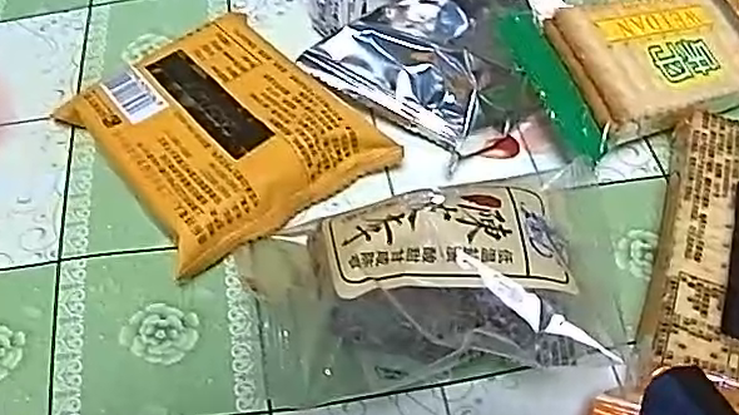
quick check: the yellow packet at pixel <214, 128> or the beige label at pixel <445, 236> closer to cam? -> beige label
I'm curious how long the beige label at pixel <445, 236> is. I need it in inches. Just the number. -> 2.4
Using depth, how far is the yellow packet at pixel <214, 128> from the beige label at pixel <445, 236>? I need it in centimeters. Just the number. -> 9.0
